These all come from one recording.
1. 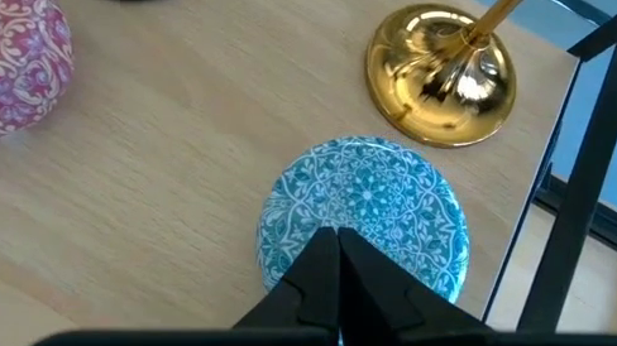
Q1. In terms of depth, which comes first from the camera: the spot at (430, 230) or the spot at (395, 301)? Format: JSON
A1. {"value": "spot at (395, 301)"}

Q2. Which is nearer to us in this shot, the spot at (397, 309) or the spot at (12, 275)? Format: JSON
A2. {"value": "spot at (397, 309)"}

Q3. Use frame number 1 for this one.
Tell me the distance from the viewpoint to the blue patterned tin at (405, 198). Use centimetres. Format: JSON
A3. {"value_cm": 12.6}

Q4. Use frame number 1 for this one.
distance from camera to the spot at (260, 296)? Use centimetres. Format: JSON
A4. {"value_cm": 14.6}

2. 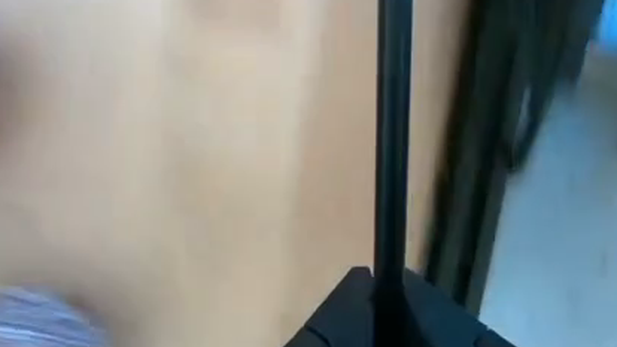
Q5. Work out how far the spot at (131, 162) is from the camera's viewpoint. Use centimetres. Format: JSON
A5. {"value_cm": 17.5}

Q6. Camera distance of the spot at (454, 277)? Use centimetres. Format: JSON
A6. {"value_cm": 18.2}

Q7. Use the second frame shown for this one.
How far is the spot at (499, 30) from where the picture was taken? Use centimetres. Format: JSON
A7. {"value_cm": 17.0}

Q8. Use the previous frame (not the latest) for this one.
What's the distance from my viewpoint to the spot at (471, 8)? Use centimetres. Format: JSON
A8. {"value_cm": 19.2}

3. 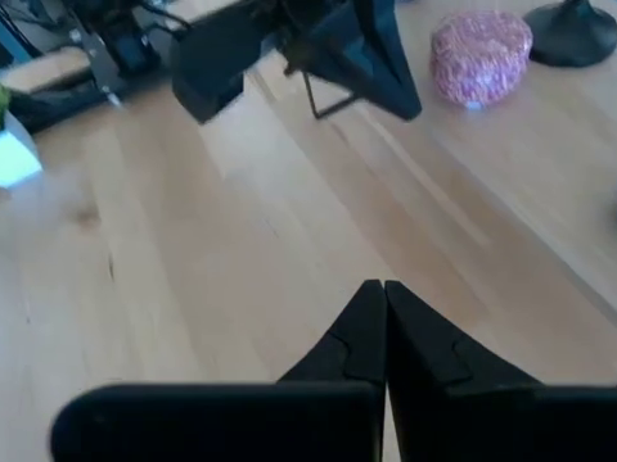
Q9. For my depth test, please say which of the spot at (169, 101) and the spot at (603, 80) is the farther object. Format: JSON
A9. {"value": "spot at (169, 101)"}

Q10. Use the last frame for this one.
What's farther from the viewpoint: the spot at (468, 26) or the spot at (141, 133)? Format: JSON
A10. {"value": "spot at (141, 133)"}

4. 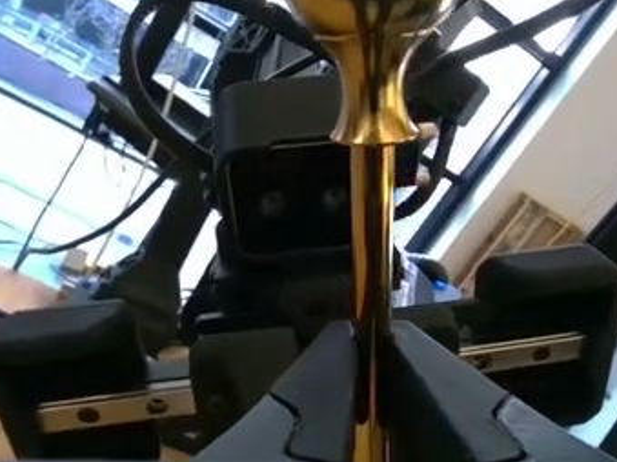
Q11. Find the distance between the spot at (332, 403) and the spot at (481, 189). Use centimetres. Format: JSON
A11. {"value_cm": 330.6}

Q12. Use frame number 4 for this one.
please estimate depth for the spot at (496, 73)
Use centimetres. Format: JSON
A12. {"value_cm": 321.9}

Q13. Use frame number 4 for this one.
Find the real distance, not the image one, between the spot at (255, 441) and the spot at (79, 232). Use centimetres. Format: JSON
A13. {"value_cm": 246.4}

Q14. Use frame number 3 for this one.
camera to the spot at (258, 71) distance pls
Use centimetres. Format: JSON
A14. {"value_cm": 58.5}

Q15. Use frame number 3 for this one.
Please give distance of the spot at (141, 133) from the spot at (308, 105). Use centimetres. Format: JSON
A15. {"value_cm": 22.0}

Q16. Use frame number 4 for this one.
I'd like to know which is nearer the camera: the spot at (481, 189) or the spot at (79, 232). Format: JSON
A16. {"value": "spot at (79, 232)"}

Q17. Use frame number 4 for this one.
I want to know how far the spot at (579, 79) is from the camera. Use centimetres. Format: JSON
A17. {"value_cm": 291.9}

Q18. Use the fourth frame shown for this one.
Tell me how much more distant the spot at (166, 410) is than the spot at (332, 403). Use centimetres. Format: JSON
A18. {"value_cm": 9.8}

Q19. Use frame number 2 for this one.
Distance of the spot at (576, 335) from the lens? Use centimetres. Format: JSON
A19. {"value_cm": 18.9}

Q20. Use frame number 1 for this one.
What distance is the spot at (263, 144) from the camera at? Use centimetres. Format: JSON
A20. {"value_cm": 16.1}

